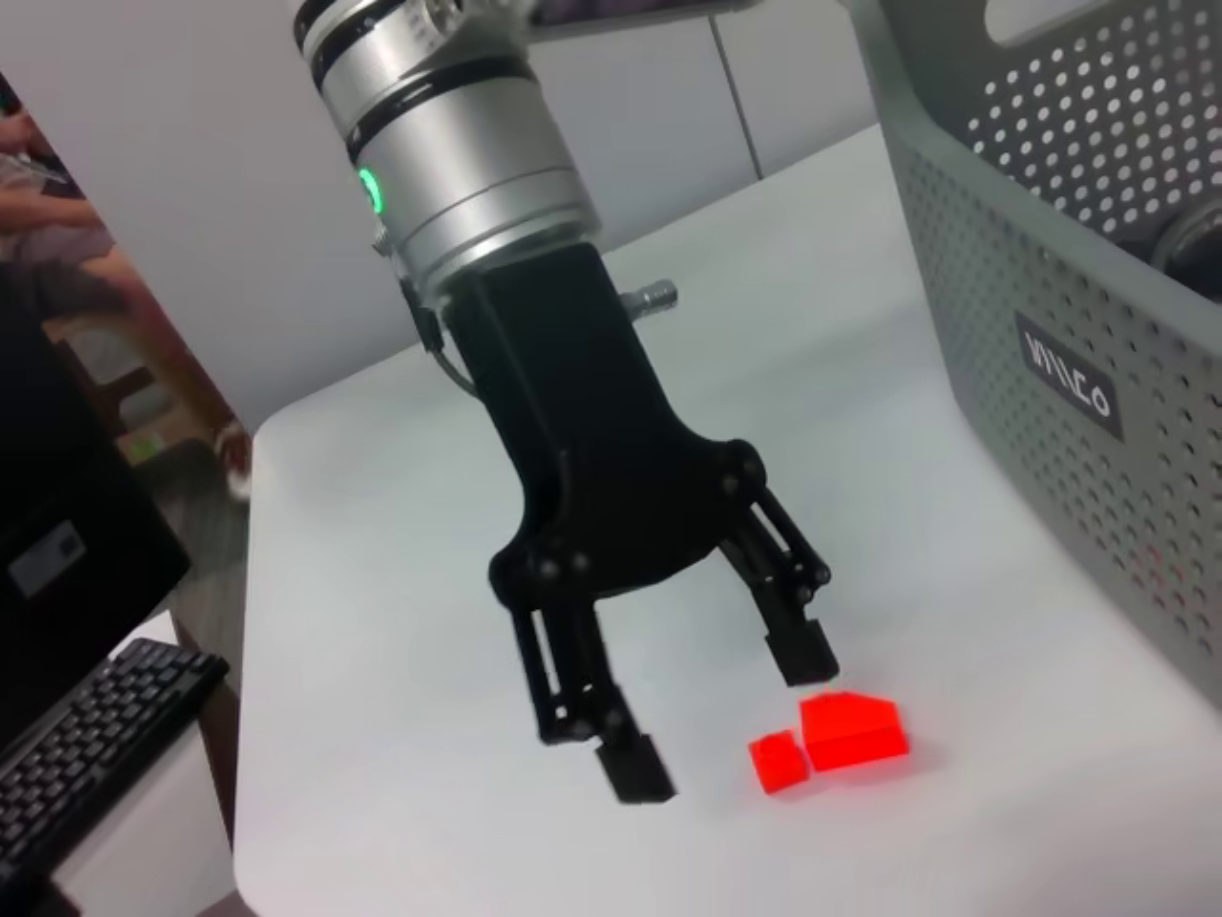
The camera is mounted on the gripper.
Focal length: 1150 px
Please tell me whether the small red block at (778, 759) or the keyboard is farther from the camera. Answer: the keyboard
